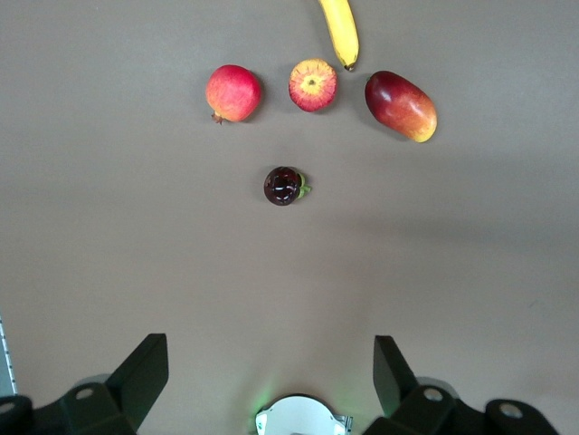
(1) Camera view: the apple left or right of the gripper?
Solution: In this image, the apple sits on the gripper's right.
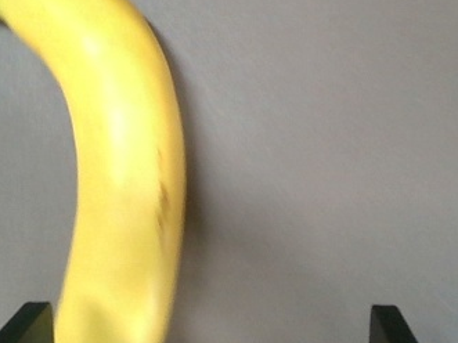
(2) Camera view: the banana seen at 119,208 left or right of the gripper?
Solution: In this image, the banana seen at 119,208 sits on the gripper's left.
